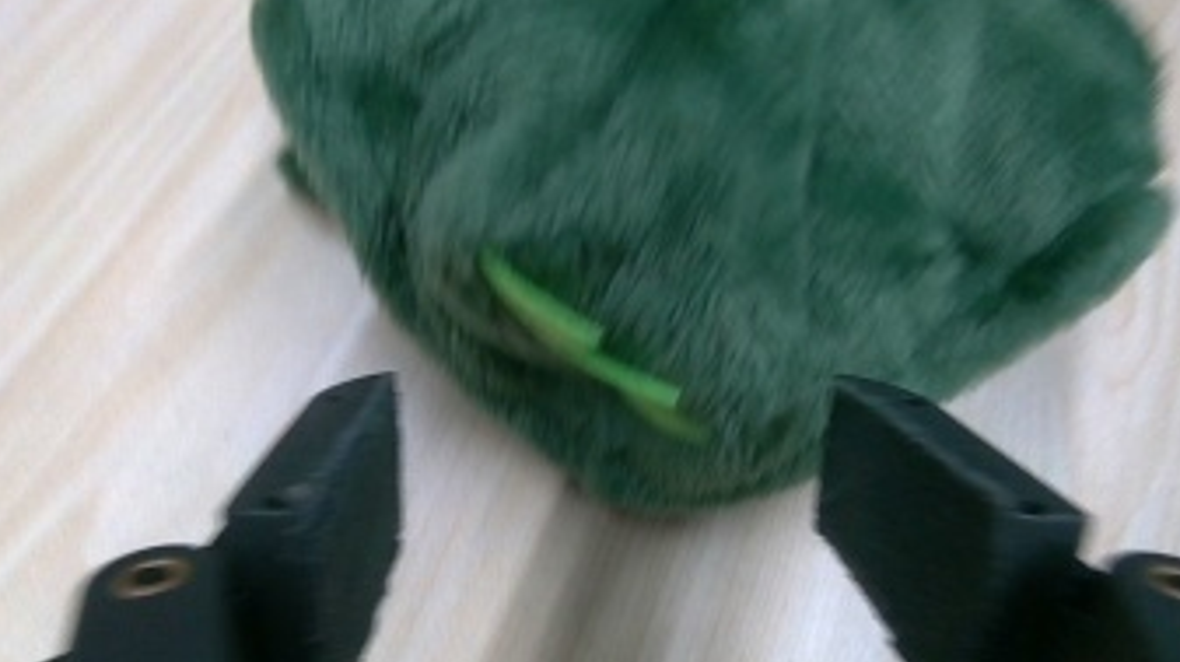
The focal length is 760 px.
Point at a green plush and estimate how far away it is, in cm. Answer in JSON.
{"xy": [709, 183], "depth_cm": 11.6}
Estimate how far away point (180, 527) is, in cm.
14.9
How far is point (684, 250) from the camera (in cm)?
11.7
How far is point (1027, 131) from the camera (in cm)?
12.1
